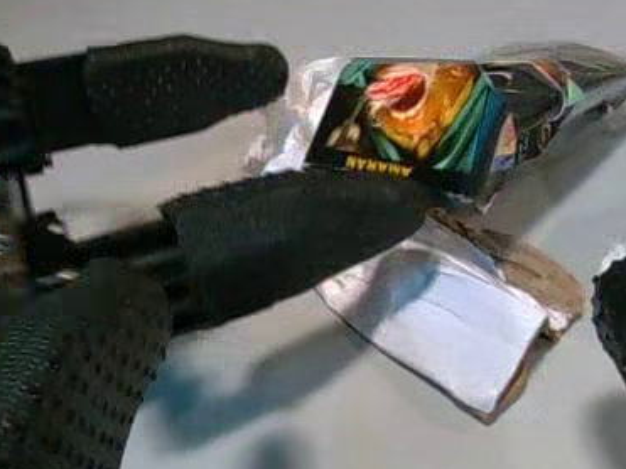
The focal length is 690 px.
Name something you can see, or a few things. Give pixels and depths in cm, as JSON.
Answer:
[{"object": "flat white paper scrap", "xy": [442, 321], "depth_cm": 15.2}]

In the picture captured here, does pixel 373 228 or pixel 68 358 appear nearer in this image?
pixel 68 358

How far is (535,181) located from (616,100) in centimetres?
3.2

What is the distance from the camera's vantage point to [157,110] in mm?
177

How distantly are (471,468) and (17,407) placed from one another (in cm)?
9.6

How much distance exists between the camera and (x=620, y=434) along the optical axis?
5.19 inches

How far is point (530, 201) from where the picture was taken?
191 mm

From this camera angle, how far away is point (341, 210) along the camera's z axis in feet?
0.440

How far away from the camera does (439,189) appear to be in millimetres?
148

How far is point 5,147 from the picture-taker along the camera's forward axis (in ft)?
0.435

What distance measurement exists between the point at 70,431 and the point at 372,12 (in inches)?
11.62

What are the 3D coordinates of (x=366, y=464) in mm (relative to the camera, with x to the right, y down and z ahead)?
(11, 48, 141)

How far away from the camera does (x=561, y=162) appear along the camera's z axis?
0.199 metres

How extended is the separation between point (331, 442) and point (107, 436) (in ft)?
0.249

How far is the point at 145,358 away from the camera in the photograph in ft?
0.306

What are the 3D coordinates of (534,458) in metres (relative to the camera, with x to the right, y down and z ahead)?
(0.043, 0.044, 0.132)

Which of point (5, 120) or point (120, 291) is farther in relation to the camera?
point (5, 120)

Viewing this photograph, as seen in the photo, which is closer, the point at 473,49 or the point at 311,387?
the point at 311,387
